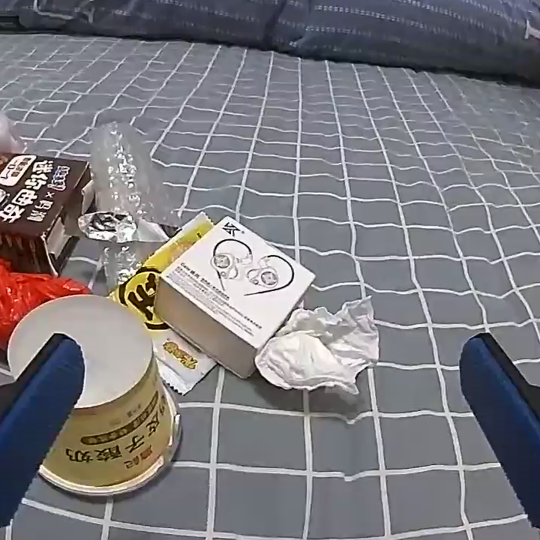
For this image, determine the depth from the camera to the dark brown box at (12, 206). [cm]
29.5 centimetres.
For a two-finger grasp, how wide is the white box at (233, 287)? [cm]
6.9 centimetres.
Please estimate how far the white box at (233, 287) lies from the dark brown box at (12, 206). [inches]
6.9 inches.
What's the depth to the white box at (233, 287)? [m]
0.261 metres.
